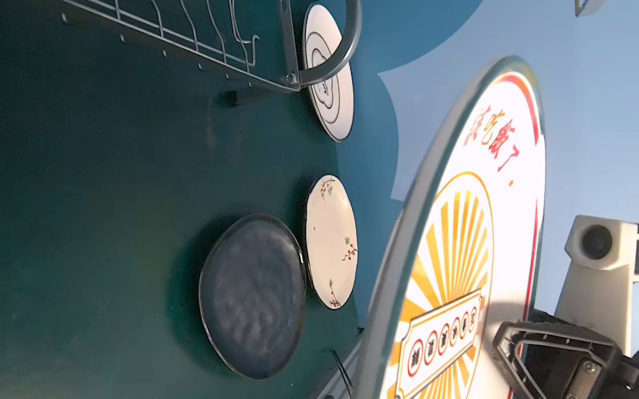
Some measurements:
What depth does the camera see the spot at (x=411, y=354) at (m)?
0.115 m

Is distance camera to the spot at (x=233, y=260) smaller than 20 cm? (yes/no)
No

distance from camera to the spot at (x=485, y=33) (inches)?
25.1 in

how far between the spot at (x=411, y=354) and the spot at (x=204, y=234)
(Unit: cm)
27.6 cm

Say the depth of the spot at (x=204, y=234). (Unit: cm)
35.6 cm

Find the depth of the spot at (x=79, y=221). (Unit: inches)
10.1 in

